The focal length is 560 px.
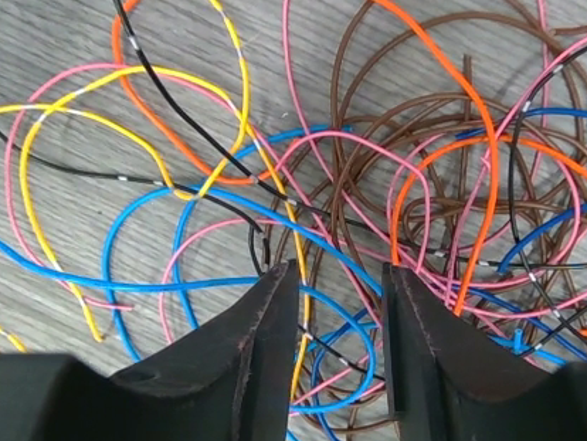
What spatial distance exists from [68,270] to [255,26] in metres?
0.103

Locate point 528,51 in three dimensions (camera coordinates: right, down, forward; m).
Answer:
(0.068, -0.049, 0.154)

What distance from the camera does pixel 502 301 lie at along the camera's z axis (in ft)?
0.535

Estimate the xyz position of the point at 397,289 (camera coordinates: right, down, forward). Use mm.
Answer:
(24, 16, 124)

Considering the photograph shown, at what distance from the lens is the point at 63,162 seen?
0.618 feet

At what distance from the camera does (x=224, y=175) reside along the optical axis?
179 millimetres

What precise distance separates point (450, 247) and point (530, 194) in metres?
0.029

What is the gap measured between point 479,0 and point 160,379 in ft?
0.449

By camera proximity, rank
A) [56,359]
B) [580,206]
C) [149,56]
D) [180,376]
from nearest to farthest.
[56,359] → [180,376] → [580,206] → [149,56]

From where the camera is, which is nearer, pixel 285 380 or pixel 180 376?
pixel 180 376

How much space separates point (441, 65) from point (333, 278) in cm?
7.4

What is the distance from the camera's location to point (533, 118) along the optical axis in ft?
0.518

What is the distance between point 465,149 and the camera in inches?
6.24

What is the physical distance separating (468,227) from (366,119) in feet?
0.148

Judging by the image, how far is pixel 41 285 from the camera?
0.656ft

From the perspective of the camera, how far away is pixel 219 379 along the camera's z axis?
0.240 ft

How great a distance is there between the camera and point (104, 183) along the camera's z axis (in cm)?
18.7

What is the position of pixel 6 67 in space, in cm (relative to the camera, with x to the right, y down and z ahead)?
(-9.1, -4.9, 18.5)

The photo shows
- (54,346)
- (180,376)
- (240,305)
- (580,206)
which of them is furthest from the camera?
(54,346)

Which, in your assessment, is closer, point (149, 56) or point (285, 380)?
point (285, 380)

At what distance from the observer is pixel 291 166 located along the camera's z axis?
0.560ft

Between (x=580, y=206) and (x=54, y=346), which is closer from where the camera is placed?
(x=580, y=206)

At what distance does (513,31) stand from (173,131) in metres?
0.107
